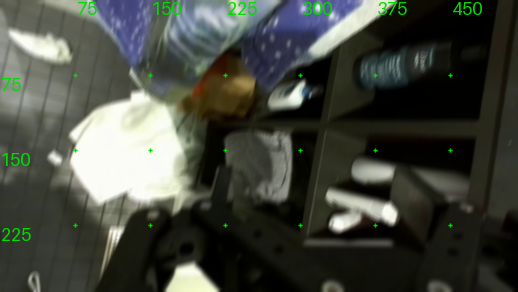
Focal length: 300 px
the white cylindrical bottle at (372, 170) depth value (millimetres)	542
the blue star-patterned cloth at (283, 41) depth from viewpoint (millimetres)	245
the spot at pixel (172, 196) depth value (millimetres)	1025
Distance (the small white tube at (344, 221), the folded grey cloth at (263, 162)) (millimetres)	243
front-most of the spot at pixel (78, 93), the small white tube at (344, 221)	small white tube at (344, 221)
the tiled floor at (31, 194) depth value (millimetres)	855
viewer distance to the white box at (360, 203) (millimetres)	491
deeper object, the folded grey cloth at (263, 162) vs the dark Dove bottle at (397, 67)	folded grey cloth
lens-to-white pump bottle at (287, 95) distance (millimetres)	720
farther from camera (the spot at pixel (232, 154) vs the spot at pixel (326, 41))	spot at pixel (232, 154)
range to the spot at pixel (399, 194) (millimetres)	153
